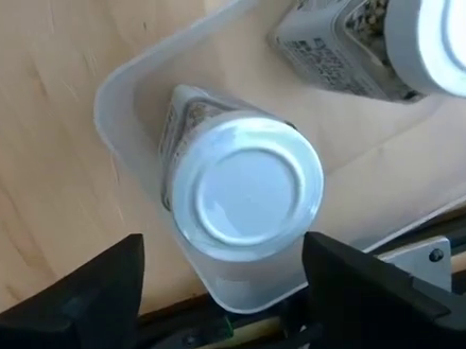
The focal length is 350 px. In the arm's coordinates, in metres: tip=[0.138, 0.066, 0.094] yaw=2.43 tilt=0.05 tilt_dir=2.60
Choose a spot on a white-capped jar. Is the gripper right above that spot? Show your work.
White-capped jar: at (244, 193)
Where the gripper would land: (223, 248)
Offset right in the image: about 0.005 m
Offset up in the image: about 0.020 m
Image right, in the arm's axes = (cos(yaw), sin(yaw)) = (cos(2.43), sin(2.43)) = (-0.757, 0.653)
Image up, in the arm's axes = (-sin(yaw), cos(yaw)) = (-0.653, -0.757)
Move = offset right * image right + offset up * image up = 0.005 * (-0.757, 0.653) + 0.020 * (-0.653, -0.757) = (-0.017, -0.012) m
New position = tip + move = (0.138, 0.066) + (-0.017, -0.012) = (0.121, 0.054) m
Length of the move = sqrt((-0.017)^2 + (-0.012)^2) = 0.021 m
Lined up (within 0.02 m)? 0.021 >= 0.02, so no
